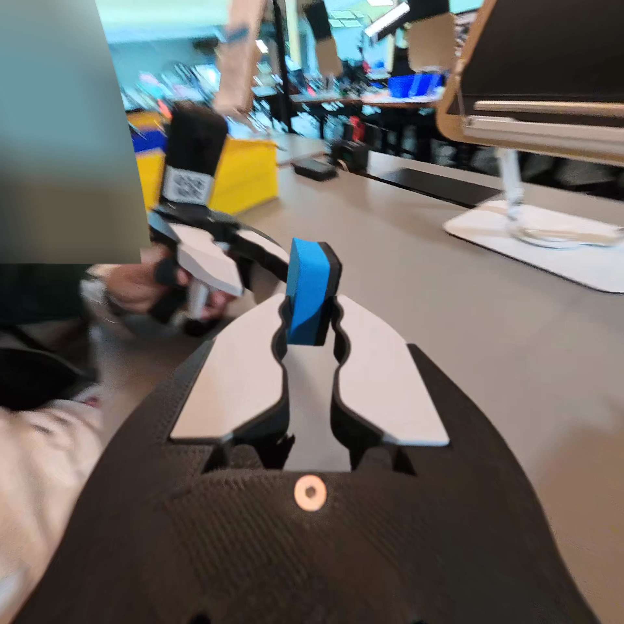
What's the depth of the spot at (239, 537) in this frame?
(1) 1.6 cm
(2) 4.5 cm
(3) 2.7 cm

(2)

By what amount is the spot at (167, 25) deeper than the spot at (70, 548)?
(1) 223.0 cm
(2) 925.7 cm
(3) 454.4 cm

(3)

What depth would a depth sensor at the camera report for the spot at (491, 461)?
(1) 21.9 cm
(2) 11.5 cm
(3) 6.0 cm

(3)

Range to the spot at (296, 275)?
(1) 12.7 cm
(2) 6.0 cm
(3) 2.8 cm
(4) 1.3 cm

(1)

